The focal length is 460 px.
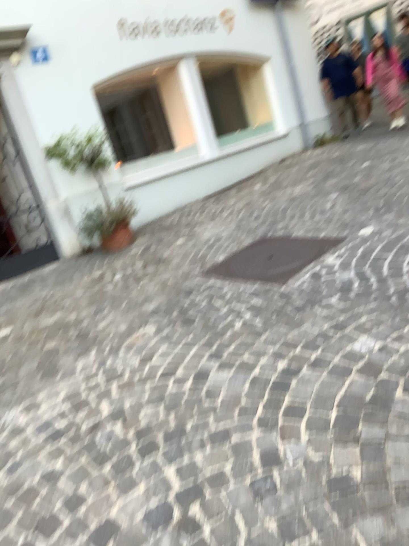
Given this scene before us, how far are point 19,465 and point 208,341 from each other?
3.67 ft

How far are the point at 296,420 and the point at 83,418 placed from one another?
1.01 metres

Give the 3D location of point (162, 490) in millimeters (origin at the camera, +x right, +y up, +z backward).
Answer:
(-148, -795, -1637)

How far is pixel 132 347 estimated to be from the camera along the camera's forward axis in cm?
277

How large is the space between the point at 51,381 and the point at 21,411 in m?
0.26

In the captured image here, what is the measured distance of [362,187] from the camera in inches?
185

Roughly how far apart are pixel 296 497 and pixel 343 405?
0.47 meters

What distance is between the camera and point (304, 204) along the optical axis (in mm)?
4758

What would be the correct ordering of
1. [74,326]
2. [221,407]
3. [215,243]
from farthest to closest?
[215,243] > [74,326] > [221,407]

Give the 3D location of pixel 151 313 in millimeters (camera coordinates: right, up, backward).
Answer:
(-363, -323, -3201)

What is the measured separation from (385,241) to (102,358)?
2.05 m

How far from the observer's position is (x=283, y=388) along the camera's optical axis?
2014mm

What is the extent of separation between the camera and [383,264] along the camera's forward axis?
9.32 ft

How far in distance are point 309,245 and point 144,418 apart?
2051 mm

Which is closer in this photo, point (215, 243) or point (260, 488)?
point (260, 488)

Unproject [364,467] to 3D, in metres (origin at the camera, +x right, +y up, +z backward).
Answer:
(0.53, -0.65, -1.51)

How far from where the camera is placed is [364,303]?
2494 millimetres

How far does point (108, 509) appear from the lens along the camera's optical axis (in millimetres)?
1617

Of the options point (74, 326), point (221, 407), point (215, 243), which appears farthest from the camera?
point (215, 243)

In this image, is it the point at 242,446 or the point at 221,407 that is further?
the point at 221,407

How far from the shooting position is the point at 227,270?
11.7ft

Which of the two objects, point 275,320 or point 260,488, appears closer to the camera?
point 260,488

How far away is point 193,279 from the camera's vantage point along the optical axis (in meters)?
3.62
